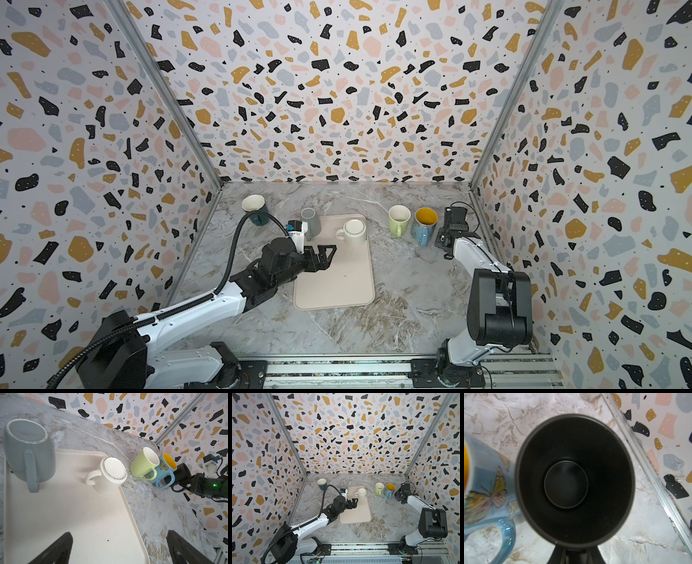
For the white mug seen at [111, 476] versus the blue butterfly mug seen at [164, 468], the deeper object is the blue butterfly mug.
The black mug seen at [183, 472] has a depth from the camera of 393 mm.
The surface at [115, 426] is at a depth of 550 mm.
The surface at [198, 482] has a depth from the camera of 314 mm.
